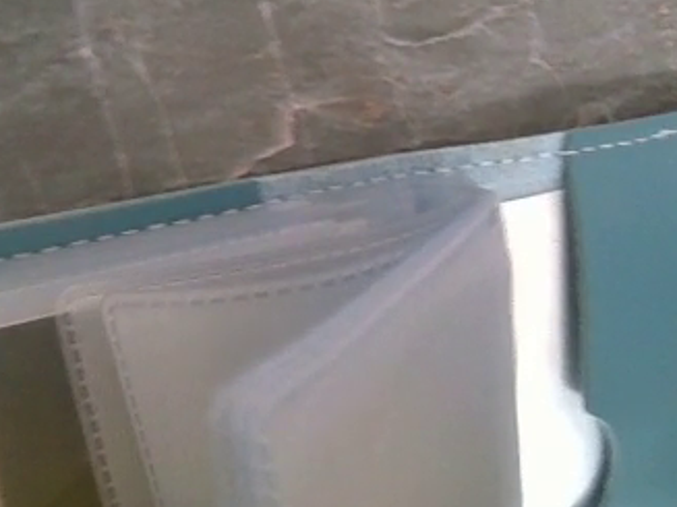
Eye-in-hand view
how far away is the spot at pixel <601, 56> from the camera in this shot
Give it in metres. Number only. 0.120
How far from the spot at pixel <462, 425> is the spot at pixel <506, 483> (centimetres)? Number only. 1.7
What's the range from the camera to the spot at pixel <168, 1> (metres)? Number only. 0.094
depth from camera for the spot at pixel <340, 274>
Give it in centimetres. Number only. 9.5
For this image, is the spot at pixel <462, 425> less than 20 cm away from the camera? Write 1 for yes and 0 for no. 1
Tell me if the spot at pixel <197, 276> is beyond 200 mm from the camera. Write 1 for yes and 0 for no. 0
